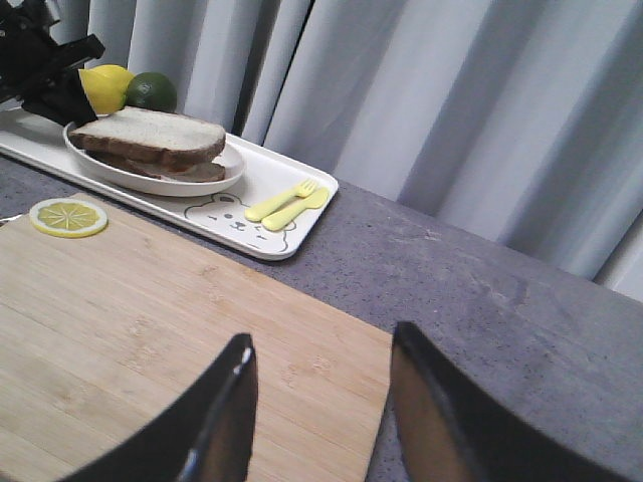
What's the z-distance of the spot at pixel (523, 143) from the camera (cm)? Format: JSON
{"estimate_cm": 67.6}

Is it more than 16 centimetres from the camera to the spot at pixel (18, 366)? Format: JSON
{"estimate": true}

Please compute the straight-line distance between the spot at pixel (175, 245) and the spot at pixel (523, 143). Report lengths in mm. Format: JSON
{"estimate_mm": 489}

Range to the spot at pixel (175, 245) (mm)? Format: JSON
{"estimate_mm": 436}

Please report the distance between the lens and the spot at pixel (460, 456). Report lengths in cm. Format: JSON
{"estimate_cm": 6.5}

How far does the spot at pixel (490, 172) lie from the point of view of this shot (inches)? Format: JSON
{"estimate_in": 28.1}

